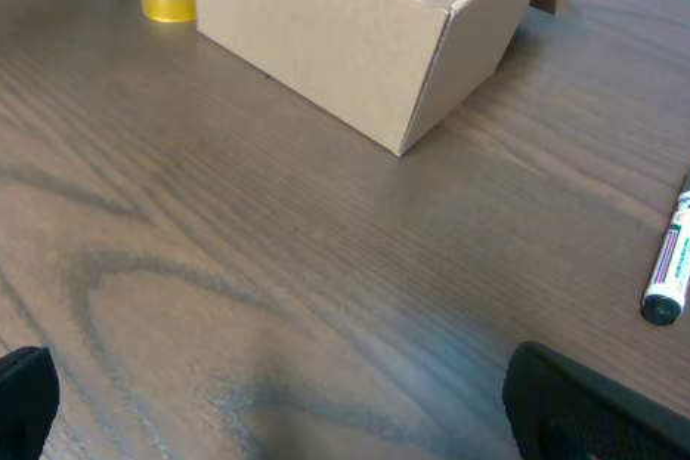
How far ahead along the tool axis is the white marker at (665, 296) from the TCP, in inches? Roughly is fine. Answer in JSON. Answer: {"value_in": 5}
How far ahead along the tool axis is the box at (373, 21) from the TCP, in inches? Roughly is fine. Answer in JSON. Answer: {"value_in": 8}
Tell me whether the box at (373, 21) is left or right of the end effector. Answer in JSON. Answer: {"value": "right"}
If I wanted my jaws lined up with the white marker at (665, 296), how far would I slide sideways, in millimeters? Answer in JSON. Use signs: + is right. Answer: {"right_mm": 192}
